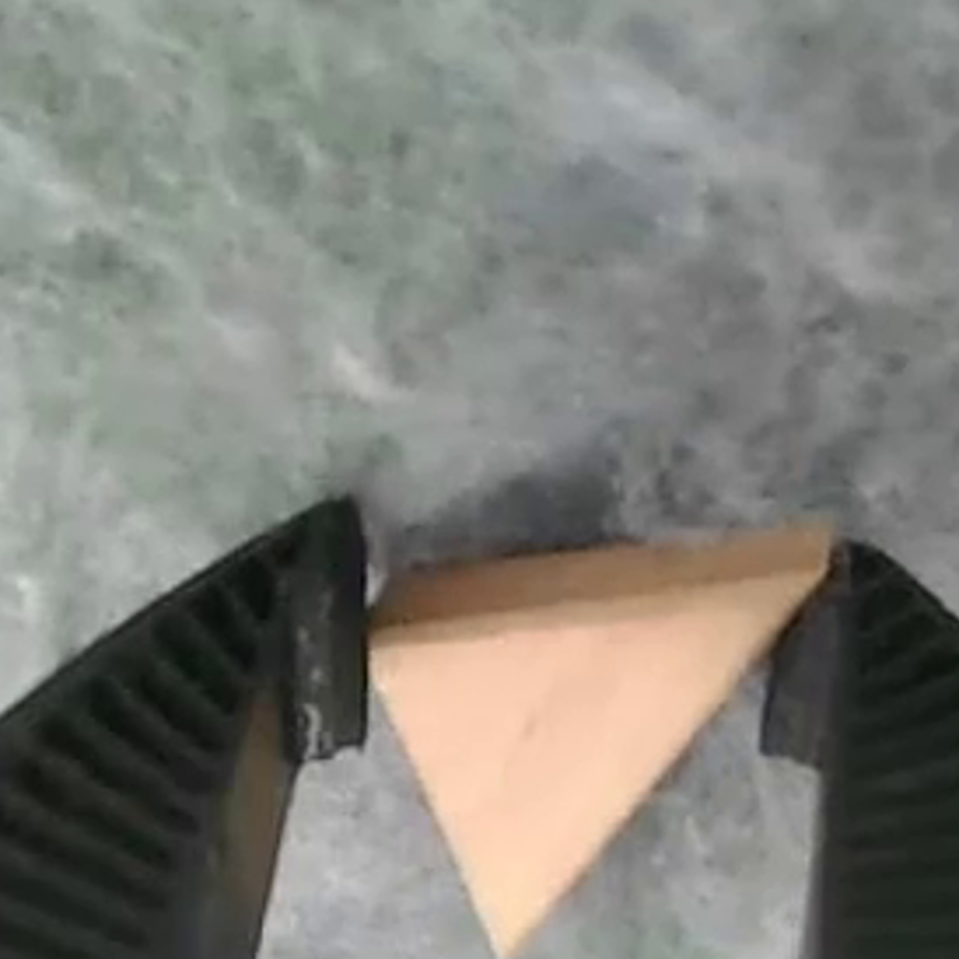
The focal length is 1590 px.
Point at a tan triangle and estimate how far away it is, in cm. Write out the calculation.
Location: (565, 719)
Edge pixels: (453, 567), (679, 755)
Size in the image = √((679 − 453)² + (755 − 567)²) = 294 px
Actual size ≈ 2.2 cm
Distance = focal length × actual size / size in the image = 1590 × 2.2 / 294 = 11.9 cm
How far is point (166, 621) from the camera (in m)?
0.108
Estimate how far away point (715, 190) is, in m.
0.110
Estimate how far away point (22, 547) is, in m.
0.129
